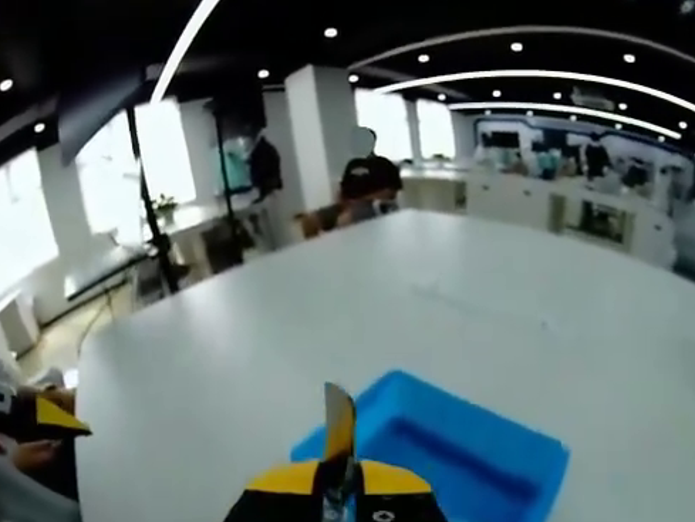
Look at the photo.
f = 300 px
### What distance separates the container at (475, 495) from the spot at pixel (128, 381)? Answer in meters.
Somewhere around 0.46 m.

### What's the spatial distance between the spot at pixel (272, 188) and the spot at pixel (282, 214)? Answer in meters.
I get 0.23 m.

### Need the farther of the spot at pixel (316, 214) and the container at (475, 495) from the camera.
I'd go with the spot at pixel (316, 214).

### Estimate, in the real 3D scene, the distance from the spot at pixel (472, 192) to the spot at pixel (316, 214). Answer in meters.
About 1.37 m apart.

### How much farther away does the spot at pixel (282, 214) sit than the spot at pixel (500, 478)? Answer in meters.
Looks like 2.28 m.

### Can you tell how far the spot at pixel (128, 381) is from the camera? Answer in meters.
Roughly 0.33 m from the viewpoint.

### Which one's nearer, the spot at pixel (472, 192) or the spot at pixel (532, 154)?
Going with the spot at pixel (472, 192).

